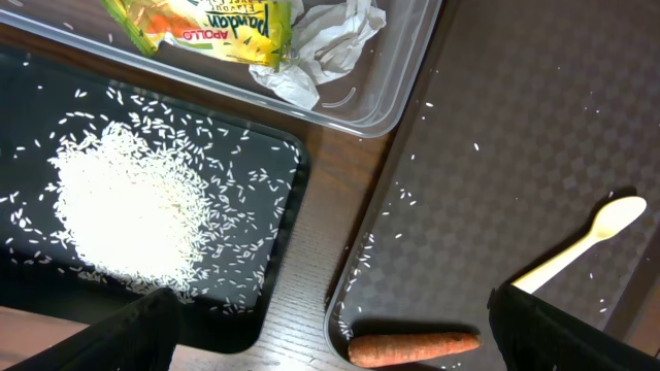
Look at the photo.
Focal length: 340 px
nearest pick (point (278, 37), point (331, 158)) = point (278, 37)
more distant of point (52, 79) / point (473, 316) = point (473, 316)
